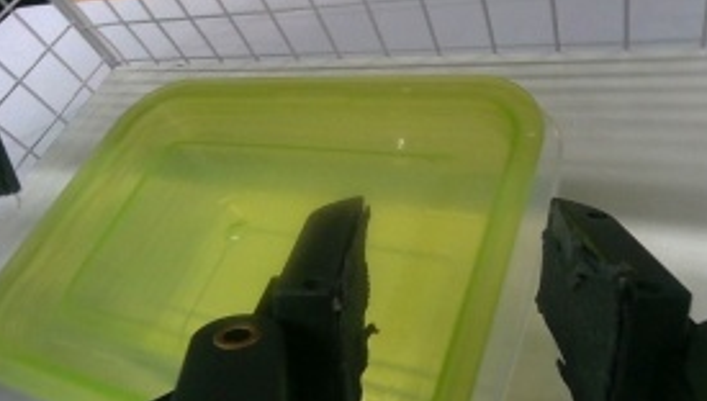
- 3D dist the container located at column 176, row 232 to the spot at column 312, row 163: 6.0 centimetres
- 3D dist the spot at column 75, row 86 to the spot at column 597, row 381: 39.4 centimetres
- 3D dist the spot at column 651, row 386 to the spot at column 636, row 1: 19.8 centimetres
- 3D dist the spot at column 644, row 47 to the spot at column 93, row 101: 28.8 centimetres
- far object the spot at column 93, row 101 vs the spot at column 636, row 1: the spot at column 93, row 101
- the spot at column 644, row 47 distance from lens: 20.2 centimetres
